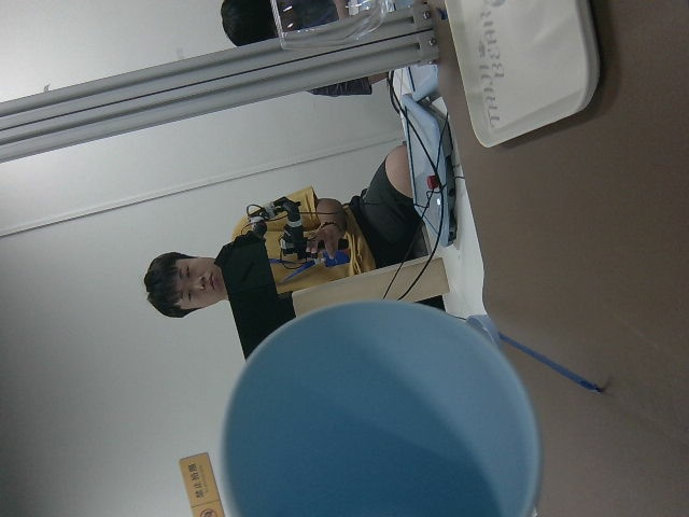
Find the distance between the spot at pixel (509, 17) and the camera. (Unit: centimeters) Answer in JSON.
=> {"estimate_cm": 43.0}
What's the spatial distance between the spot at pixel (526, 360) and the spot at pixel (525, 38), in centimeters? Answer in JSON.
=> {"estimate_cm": 36.3}
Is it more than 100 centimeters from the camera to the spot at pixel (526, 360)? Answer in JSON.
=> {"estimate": false}
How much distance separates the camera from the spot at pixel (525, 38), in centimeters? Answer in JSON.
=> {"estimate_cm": 41.3}
